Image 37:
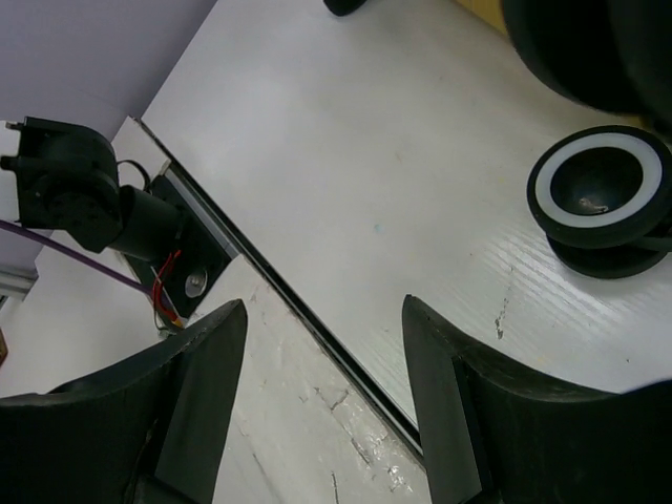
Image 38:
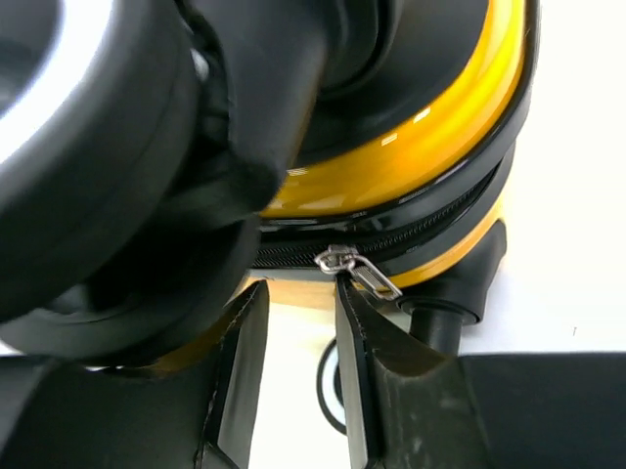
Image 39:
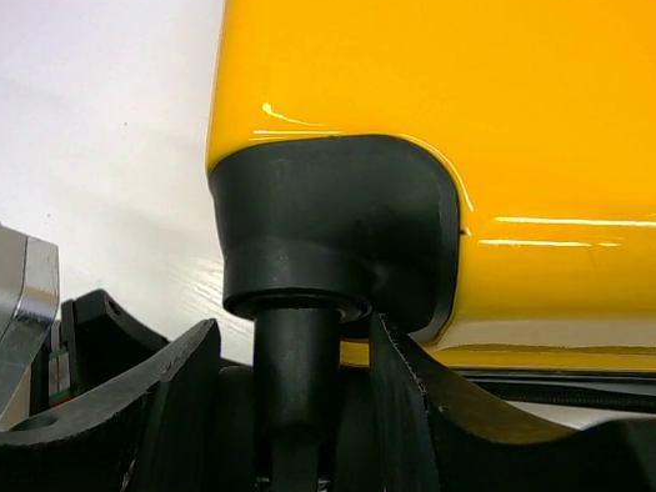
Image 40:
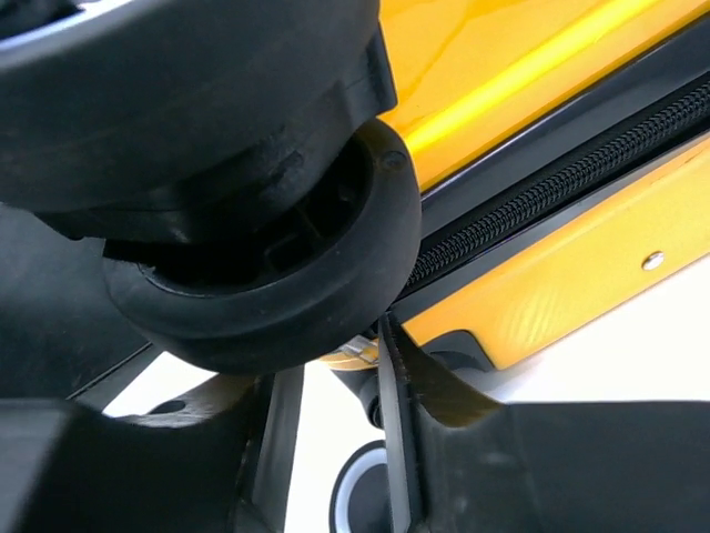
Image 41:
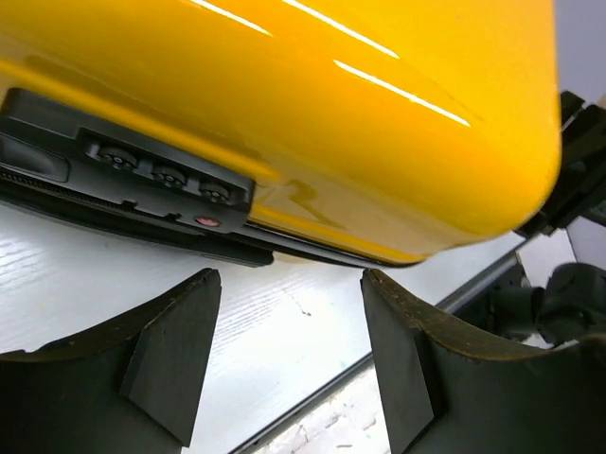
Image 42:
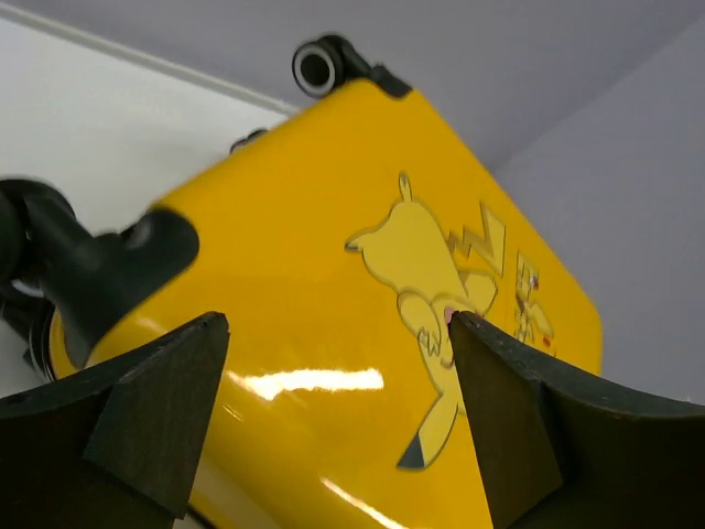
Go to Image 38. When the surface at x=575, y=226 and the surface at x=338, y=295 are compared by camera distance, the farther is the surface at x=575, y=226.
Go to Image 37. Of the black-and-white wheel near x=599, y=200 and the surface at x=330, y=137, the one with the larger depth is the surface at x=330, y=137.
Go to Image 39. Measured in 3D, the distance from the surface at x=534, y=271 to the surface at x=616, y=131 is 46mm.
